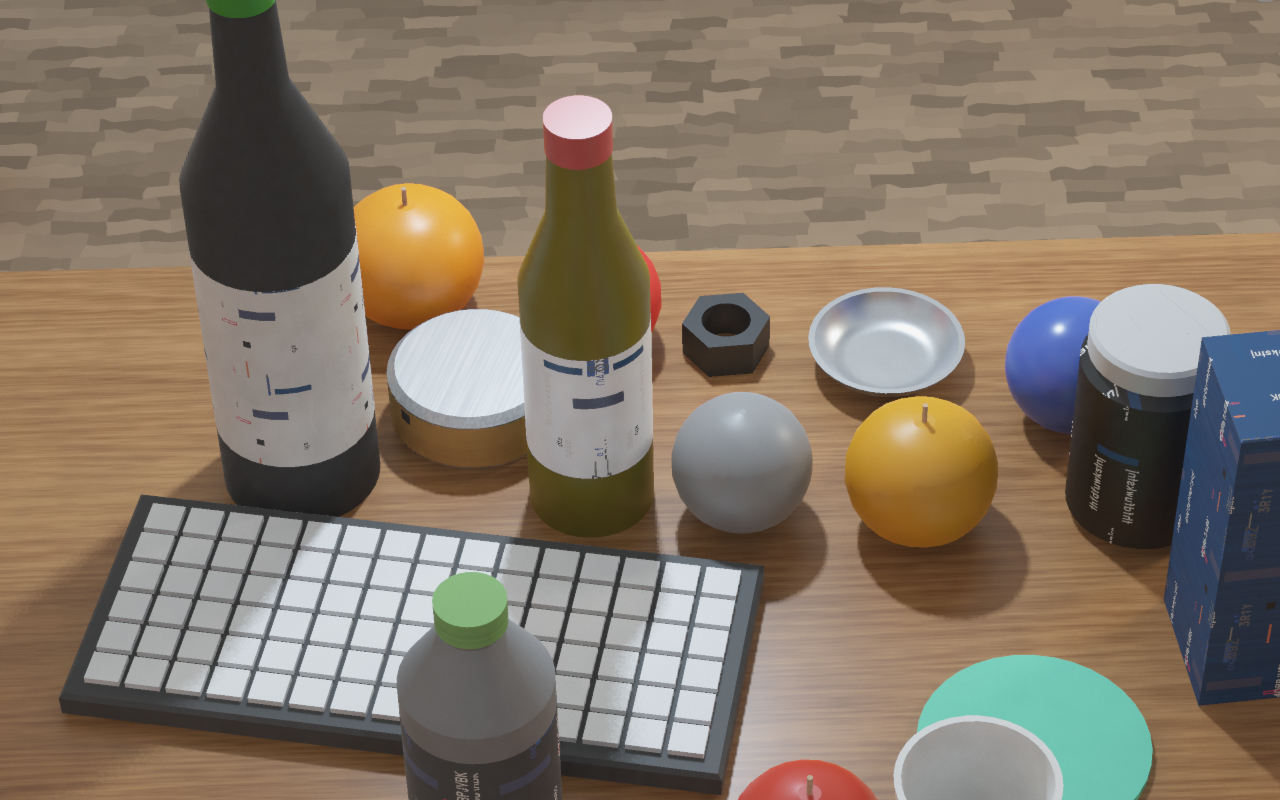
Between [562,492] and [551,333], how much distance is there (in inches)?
3.97

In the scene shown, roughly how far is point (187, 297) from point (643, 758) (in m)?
0.399

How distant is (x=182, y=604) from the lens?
1438 millimetres

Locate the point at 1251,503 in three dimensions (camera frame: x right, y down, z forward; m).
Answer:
(0.257, 0.044, 1.317)

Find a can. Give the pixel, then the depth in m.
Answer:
[460,389], 1.513 m

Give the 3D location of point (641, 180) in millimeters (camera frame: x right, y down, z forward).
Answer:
(1, -203, 2896)

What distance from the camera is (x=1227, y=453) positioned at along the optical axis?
1.314 m

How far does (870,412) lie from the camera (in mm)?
1547

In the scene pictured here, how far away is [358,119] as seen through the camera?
296.8cm

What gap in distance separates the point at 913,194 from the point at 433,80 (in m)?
0.484

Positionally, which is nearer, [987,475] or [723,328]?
[987,475]

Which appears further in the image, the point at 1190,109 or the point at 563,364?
the point at 1190,109

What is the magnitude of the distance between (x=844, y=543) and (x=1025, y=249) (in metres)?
0.234

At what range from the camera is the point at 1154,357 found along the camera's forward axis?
1.404 metres

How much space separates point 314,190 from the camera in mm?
1372

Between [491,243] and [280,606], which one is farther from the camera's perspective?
[491,243]

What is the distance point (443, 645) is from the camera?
4.118 ft

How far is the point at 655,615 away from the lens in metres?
1.429
